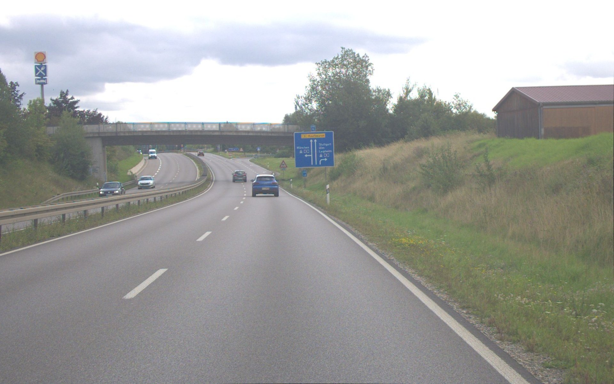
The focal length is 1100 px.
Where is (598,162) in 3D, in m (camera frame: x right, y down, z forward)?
(7.50, -0.64, 28.03)

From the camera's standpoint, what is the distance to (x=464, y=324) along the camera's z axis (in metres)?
11.3

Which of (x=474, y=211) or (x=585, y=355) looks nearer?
(x=585, y=355)

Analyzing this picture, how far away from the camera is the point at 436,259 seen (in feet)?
64.5

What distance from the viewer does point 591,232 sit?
21396 millimetres

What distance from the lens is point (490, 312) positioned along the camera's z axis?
1210 centimetres

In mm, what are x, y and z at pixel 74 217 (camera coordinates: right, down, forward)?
(-7163, 908, 34025)

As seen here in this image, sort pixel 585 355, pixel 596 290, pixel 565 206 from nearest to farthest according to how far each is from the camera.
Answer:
pixel 585 355 → pixel 596 290 → pixel 565 206

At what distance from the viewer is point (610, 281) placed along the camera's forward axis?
54.6 feet

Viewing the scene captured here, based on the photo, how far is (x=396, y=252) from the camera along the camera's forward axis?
21.9 metres

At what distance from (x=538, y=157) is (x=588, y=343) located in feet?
90.8

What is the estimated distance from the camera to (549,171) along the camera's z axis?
3185 centimetres

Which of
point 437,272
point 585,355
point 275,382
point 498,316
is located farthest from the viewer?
point 437,272

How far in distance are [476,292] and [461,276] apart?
3159mm

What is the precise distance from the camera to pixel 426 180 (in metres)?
54.9

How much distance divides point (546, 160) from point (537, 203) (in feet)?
19.4

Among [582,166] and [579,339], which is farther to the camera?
[582,166]

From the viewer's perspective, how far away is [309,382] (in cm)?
814

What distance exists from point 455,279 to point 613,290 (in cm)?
227

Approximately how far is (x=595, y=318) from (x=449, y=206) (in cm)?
2597

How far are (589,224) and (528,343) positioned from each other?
13.2 meters

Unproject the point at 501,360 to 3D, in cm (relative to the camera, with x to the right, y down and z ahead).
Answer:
(163, 142, 909)

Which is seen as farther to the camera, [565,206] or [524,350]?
[565,206]
